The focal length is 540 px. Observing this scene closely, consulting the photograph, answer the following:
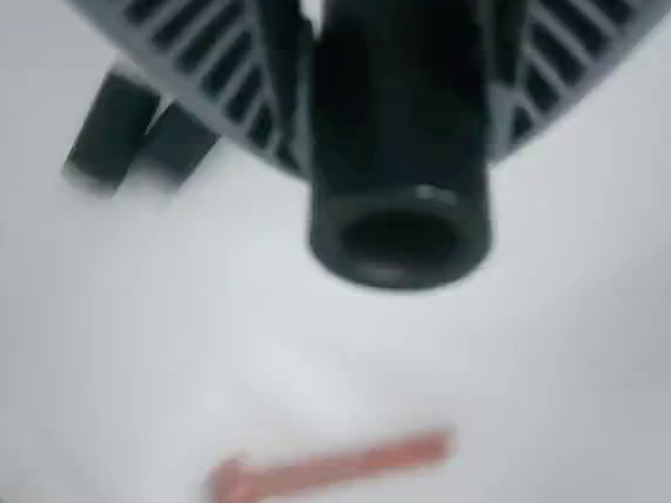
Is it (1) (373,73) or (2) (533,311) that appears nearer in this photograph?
(1) (373,73)

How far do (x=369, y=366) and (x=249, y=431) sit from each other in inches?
3.20

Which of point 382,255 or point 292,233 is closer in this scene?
point 382,255

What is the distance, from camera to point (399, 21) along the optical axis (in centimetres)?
8.0

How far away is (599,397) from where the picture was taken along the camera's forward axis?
0.310 m

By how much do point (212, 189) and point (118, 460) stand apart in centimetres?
17.3

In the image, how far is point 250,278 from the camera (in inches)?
13.14

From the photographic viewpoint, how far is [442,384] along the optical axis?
31.7 centimetres

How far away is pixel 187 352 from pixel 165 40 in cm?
28.9

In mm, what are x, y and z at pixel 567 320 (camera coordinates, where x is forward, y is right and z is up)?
(318, 137, -41)

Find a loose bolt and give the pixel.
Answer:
(326, 469)

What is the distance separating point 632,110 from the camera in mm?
332

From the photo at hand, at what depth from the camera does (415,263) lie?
84mm

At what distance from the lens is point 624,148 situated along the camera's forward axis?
0.329 m

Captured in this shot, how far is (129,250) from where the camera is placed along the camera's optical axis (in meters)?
0.341

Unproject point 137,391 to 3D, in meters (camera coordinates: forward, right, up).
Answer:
(0.328, -0.120, -0.085)

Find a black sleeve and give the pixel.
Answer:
(397, 198)

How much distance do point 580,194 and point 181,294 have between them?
25.3 cm
